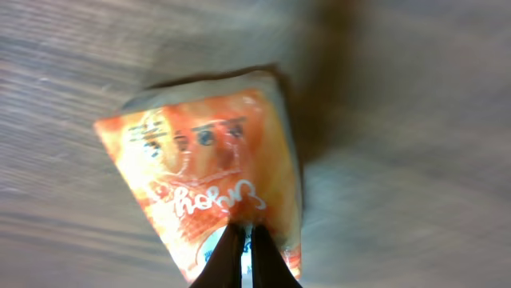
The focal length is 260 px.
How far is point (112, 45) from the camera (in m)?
0.09
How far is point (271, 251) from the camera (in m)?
0.07
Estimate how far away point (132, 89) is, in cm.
9.6
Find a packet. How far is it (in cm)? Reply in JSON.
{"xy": [197, 142], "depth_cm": 8.1}
